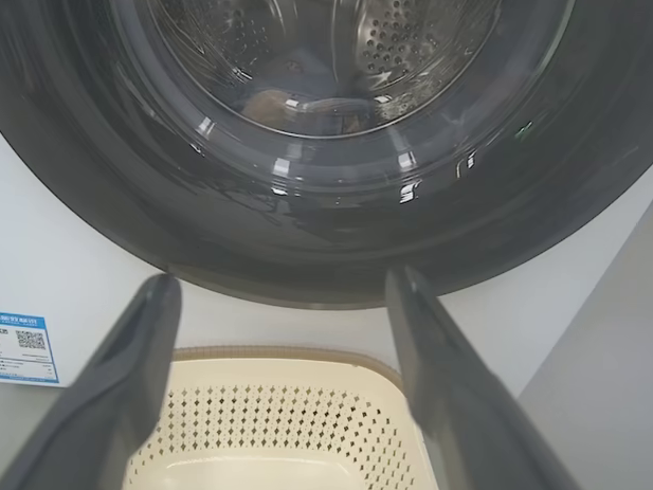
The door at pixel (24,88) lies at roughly 0.289m from the camera.
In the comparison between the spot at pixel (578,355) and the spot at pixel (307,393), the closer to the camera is the spot at pixel (307,393).
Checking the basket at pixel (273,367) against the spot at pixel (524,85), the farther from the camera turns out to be the basket at pixel (273,367).
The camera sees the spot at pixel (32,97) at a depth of 0.293m.
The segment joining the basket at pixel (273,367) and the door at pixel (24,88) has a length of 0.314m.
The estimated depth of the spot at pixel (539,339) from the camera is 0.525m.
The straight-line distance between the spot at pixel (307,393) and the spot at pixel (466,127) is 0.295m.
